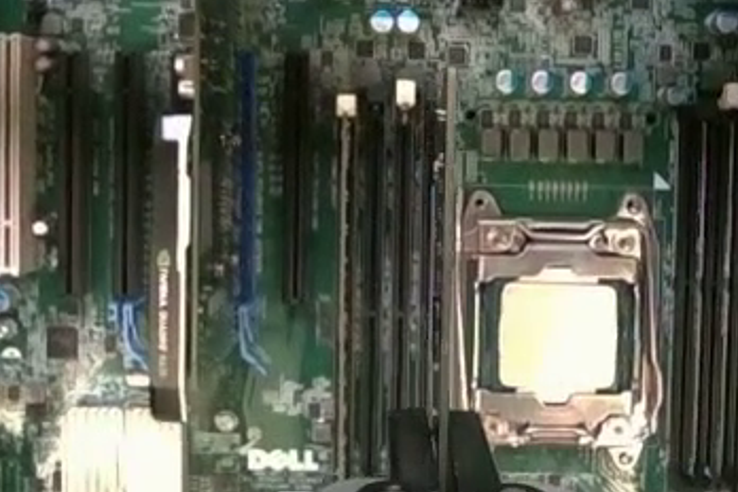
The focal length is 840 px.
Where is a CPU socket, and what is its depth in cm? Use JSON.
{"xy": [558, 319], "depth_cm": 30.2}
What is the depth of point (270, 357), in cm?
30.9
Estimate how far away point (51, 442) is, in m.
0.310
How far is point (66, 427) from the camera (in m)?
0.299
